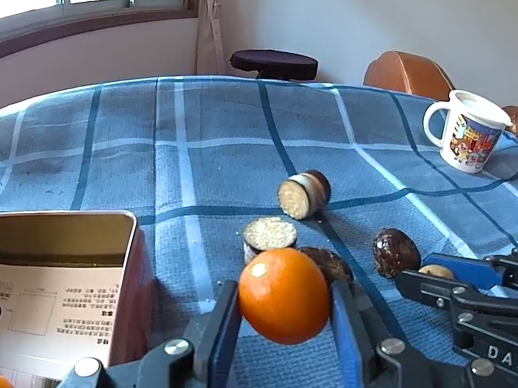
To place the tin at pixel (44, 230) at the orange at pixel (284, 295), which direction across the image would it travel, left or right?
Right
Look at the tin at pixel (44, 230). Is the orange at pixel (284, 295) closer to the camera than that, or farther?
Closer
Is the orange at pixel (284, 295) broader than 3.1 in? Yes or no?
No
Vertical direction only, in the image: which way is the tin at pixel (44, 230) from the orange at pixel (284, 295), up or down?
Up
